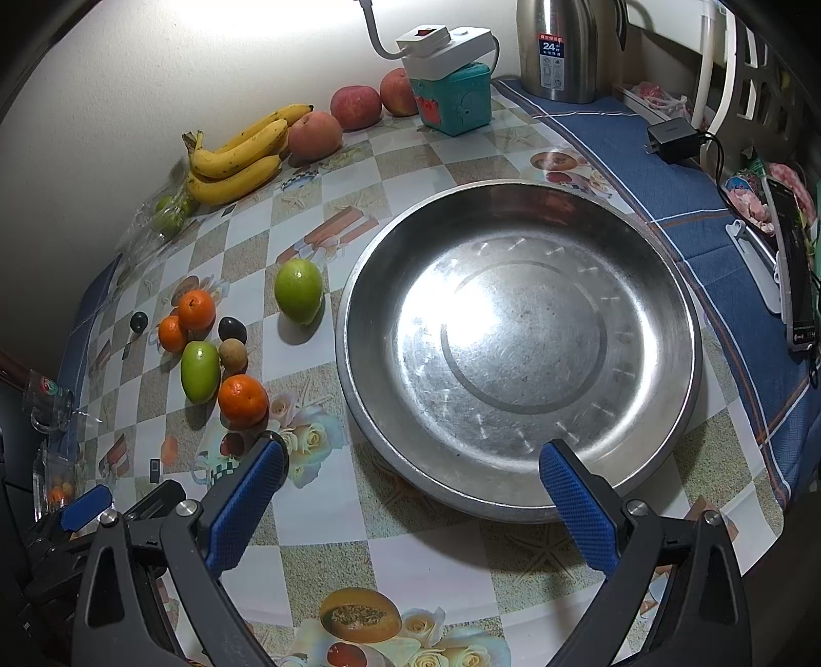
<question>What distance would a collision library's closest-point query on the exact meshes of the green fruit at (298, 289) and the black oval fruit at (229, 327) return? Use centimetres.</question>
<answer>4.7cm</answer>
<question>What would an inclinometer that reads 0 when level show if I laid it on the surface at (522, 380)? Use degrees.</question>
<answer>0 degrees</answer>
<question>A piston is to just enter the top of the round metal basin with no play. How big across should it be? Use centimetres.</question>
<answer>21.7cm</answer>
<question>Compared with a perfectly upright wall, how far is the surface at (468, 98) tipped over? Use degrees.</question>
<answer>4 degrees</answer>
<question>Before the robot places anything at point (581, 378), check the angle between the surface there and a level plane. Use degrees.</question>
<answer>1 degree</answer>
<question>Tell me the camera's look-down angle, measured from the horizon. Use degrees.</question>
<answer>60 degrees</answer>
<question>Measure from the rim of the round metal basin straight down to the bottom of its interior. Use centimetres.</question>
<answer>3.2cm</answer>
